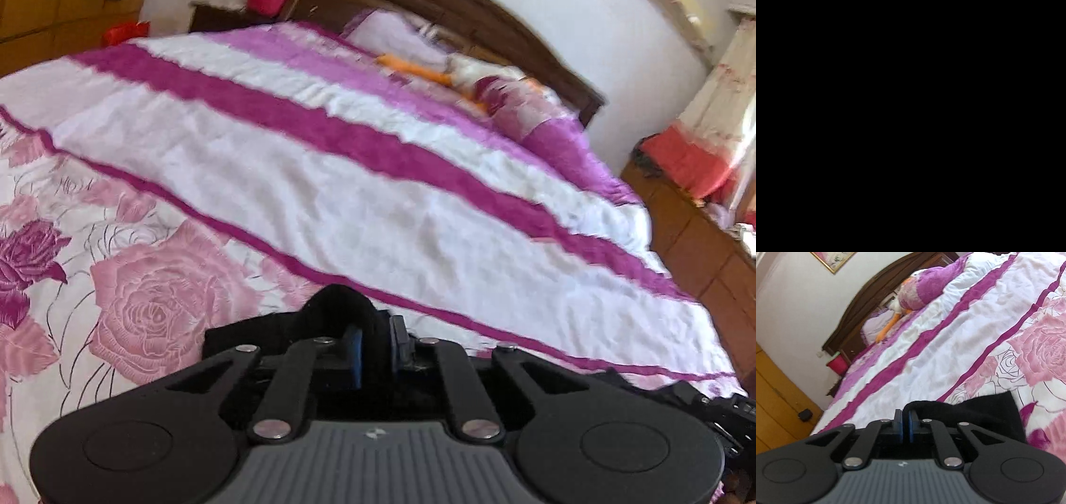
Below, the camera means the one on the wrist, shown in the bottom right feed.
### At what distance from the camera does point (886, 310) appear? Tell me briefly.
Somewhere near 1.82 meters.

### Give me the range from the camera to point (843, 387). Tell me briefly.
Around 1.30 meters.

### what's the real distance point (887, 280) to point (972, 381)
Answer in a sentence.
My estimate is 1.98 meters.

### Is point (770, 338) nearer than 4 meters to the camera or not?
Yes.

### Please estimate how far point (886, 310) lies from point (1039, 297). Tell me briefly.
Approximately 1.80 meters.

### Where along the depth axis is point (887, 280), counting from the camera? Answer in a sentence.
That's 1.79 meters.

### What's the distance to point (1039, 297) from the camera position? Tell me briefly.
Maybe 0.20 meters.

